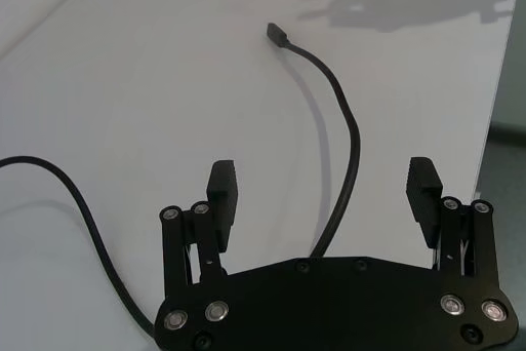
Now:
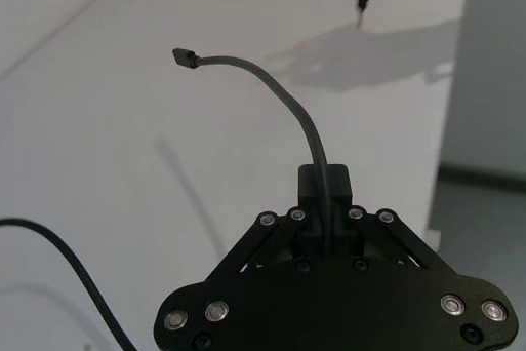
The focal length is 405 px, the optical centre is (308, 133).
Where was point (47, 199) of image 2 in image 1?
[82, 140]
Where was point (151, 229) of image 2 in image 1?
[182, 172]
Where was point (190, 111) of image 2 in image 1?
[223, 53]
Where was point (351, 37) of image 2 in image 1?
out of view
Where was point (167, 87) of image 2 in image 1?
[200, 29]
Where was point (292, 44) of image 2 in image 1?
out of view
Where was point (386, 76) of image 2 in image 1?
[437, 15]
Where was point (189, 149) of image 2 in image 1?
[221, 92]
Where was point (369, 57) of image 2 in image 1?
out of view
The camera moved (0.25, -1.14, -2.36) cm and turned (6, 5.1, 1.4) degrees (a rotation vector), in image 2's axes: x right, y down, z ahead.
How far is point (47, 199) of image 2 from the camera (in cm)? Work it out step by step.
Match in image 1: (82, 140)
Lens distortion: small
With the camera's turn undone = (82, 140) rotated by (-6, -5.1, -1.4) degrees = (31, 191)
Disparity in x = 31 - 47 = -16 px
Pixels from centre = 31 - 308 = -277 px
Depth = (focal length · move right - pixels from centre · move ahead) / disparity = (405 · 0.25 - (-277) · (-2.36)) / (-16) = (101.25 - 653.72) / (-16) = -552.47 / (-16) = 34.5 cm
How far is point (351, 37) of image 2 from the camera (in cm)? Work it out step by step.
Match in image 1: out of view, so can't triangulate
Estimated depth ≈ 42.1 cm
